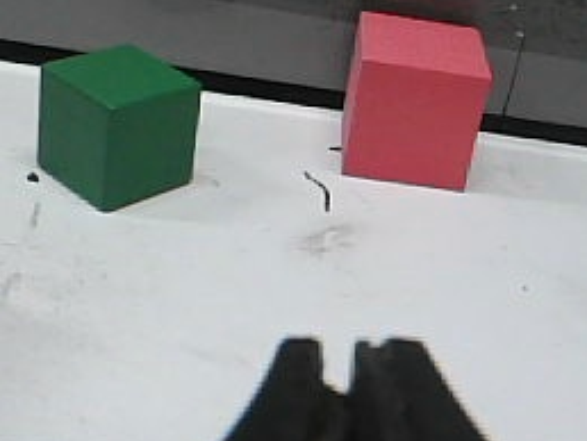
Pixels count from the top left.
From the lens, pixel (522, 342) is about 422 mm away.
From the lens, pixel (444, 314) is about 431 mm away.
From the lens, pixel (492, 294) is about 448 mm away.
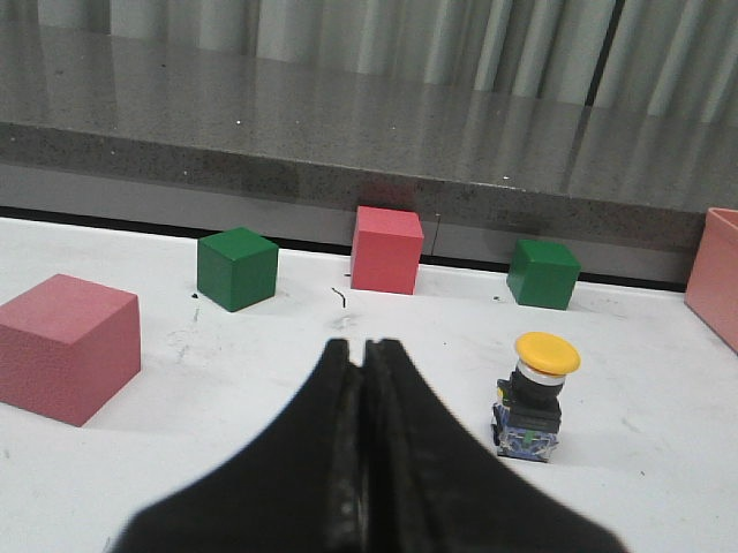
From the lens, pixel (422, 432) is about 82 mm away.
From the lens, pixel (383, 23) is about 1073 mm away.
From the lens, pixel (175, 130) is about 567 mm away.
